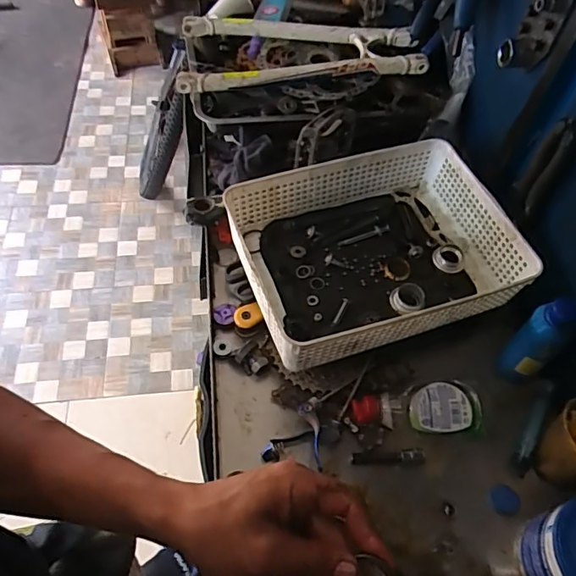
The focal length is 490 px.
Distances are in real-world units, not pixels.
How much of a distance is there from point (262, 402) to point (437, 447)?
0.700 feet

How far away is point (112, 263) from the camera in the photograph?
5.586 feet

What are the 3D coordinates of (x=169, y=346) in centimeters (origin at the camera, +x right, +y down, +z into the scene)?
(-37.5, 18.7, 155.7)

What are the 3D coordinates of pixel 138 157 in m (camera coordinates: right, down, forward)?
(-0.601, -0.523, 1.971)

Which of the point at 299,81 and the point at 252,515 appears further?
the point at 299,81

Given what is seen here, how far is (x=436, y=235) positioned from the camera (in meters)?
0.683

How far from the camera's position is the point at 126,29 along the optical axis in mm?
2130

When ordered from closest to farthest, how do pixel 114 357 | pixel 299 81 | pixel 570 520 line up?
pixel 570 520 < pixel 299 81 < pixel 114 357

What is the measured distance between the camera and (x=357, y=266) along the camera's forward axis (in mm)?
649

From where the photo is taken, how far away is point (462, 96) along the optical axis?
2.550ft

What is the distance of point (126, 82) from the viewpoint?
2.196m

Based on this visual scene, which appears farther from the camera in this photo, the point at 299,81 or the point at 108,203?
the point at 108,203

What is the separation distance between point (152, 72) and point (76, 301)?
4.016 feet

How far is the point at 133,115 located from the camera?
6.907 ft

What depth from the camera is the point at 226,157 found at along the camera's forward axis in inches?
32.12

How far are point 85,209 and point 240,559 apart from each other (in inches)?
68.19

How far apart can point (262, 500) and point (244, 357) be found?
11.68 inches

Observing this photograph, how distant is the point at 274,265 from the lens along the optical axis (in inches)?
25.28

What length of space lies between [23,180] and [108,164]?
0.314m

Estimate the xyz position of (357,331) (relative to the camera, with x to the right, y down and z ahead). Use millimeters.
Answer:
(73, 46, 516)

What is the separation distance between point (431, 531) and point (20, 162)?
1.952 metres

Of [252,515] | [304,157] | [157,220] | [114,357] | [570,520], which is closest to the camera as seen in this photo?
[252,515]

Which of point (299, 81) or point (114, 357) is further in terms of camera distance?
point (114, 357)
